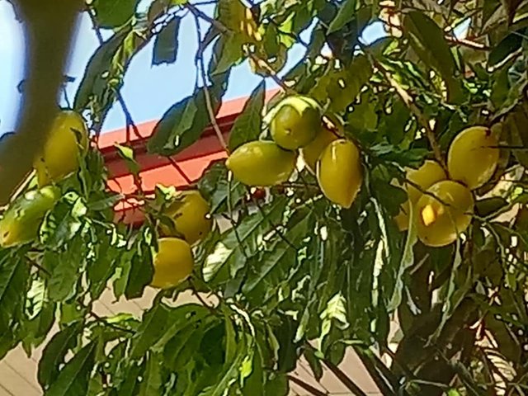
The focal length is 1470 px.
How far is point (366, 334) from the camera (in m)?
1.863
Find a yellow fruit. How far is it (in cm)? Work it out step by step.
Position in the image: (62, 148)
Opposite edges: (44, 185), (77, 114)
Apparent size = √((77 - 44)² + (185 - 114)²) = 78 px
Physical size ≈ 9.2 cm
Distance from the camera = focal length · physical size / apparent size = 1470 · 9.2 / 78 = 173.4 cm
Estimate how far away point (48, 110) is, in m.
0.885
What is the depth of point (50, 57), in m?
0.876
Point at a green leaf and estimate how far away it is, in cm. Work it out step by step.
Position in the image: (432, 49)
Opposite edges: (410, 11), (459, 96)
Apparent size = √((459 - 410)² + (96 - 11)²) = 98 px
Physical size ≈ 12.4 cm
Distance from the camera = focal length · physical size / apparent size = 1470 · 12.4 / 98 = 186.0 cm
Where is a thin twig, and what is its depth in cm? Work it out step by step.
Position in the image: (205, 88)
Opposite edges: (189, 4), (225, 151)
Apparent size = √((225 - 189)² + (151 - 4)²) = 151 px
Physical size ≈ 18.5 cm
Distance from the camera = focal length · physical size / apparent size = 1470 · 18.5 / 151 = 180.1 cm
